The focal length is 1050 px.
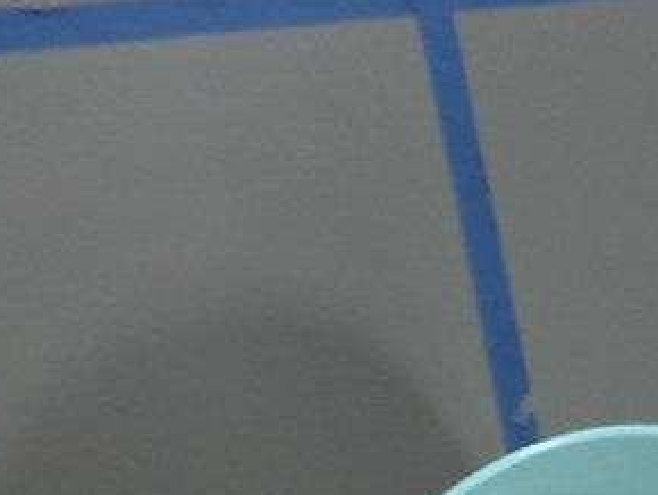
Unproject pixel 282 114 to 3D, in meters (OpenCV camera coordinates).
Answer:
(-0.010, -0.029, 0.233)

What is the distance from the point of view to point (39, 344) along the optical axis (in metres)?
0.207

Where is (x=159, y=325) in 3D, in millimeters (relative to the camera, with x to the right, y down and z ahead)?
(-35, 16, 217)

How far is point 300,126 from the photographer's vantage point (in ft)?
0.770

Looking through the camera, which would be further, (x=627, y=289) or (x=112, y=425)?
(x=627, y=289)

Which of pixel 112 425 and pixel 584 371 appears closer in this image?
pixel 112 425

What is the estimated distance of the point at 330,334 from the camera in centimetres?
23.1

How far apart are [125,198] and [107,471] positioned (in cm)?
5.6

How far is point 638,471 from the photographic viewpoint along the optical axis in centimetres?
20.6

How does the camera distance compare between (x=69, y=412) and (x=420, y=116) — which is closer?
(x=69, y=412)

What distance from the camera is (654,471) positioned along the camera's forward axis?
0.206 m

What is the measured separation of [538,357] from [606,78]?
7.2cm

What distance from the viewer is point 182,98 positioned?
0.739ft

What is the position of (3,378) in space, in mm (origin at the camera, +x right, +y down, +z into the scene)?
(-64, 26, 203)

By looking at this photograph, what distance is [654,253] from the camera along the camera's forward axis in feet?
0.867

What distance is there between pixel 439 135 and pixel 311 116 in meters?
0.031

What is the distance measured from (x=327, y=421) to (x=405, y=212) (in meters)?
0.050

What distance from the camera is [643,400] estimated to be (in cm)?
25.9

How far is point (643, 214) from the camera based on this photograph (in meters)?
0.265

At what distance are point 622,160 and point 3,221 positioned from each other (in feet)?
0.489
